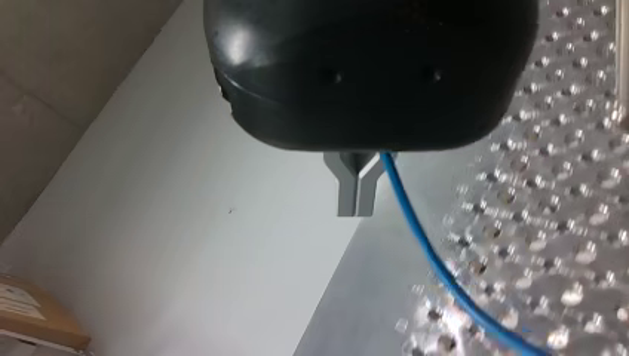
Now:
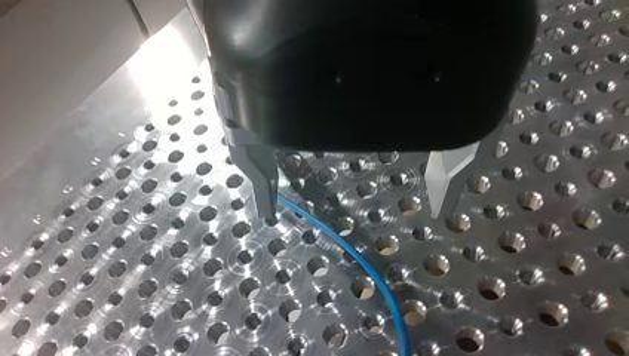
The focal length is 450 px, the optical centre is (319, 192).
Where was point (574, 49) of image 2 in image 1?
out of view
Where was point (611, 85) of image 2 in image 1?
out of view
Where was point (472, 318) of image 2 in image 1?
out of view
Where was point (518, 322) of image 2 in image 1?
out of view
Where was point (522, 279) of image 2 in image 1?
out of view
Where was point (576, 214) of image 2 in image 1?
out of view
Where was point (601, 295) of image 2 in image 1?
out of view
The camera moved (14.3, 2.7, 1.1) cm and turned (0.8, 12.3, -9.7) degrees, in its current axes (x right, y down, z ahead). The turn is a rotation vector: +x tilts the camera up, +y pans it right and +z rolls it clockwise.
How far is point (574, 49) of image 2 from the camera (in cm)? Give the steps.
Match in image 1: out of view, so can't triangulate
Depth ≈ 21.4 cm
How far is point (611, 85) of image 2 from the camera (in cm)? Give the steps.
Match in image 1: out of view, so can't triangulate
Depth ≈ 19.8 cm
